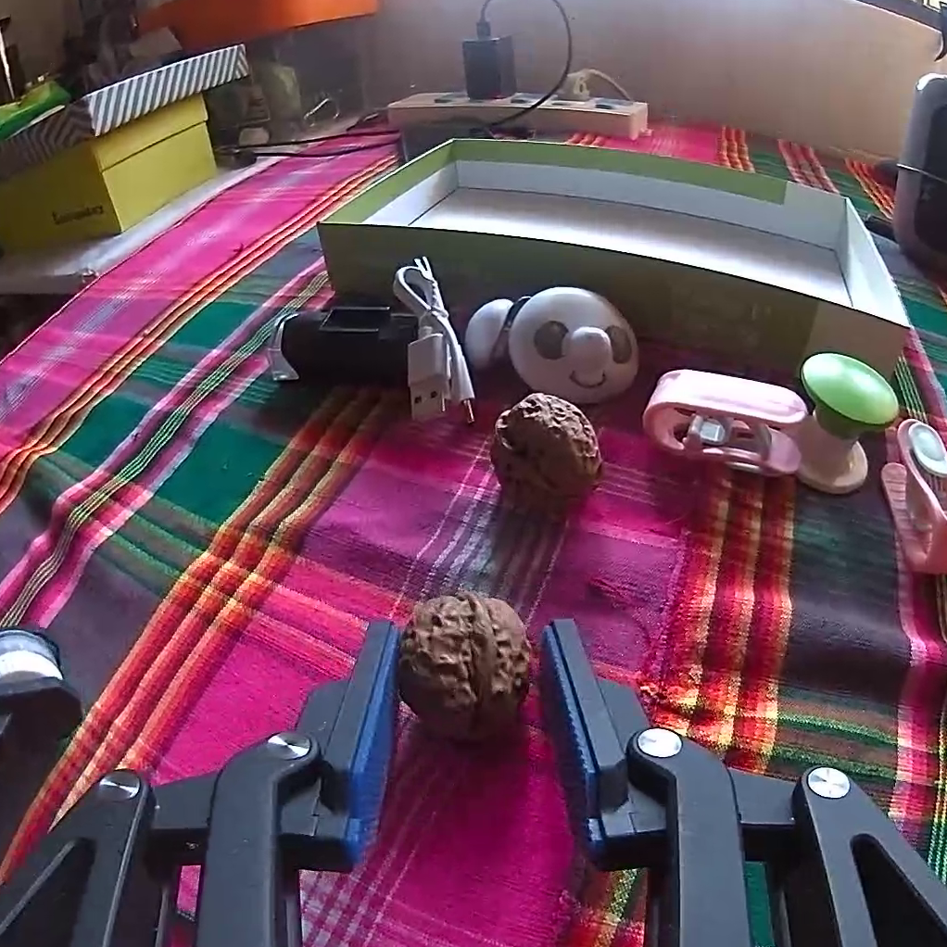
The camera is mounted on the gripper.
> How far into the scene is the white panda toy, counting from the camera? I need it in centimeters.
17.3
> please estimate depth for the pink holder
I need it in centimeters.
11.9
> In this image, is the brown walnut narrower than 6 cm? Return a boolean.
True
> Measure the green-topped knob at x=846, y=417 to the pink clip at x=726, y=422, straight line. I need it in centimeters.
3.7
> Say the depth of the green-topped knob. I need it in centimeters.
13.1
